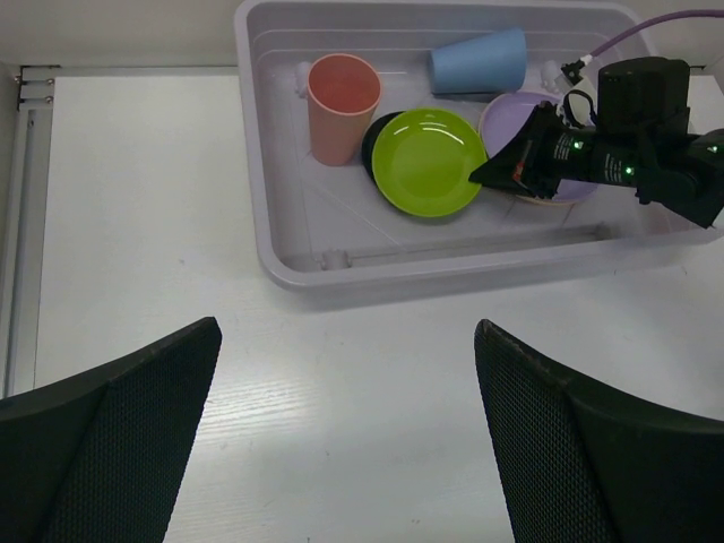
Which one's further back, the spot at (332, 399) or the spot at (583, 502)? The spot at (332, 399).
In this picture, how far from the camera is the spot at (545, 260)? About 496 mm.
Judging from the image, how far is the spot at (332, 399) from the spot at (243, 372)? About 106 mm.
Tell me: the spot at (243, 372) or the spot at (601, 238), which is nearer the camera? The spot at (243, 372).
How far away from the viewer does the spot at (138, 209) sit? About 550 mm.
Could you work out the distance between the spot at (583, 502) and the spot at (545, 260)? About 458 mm.
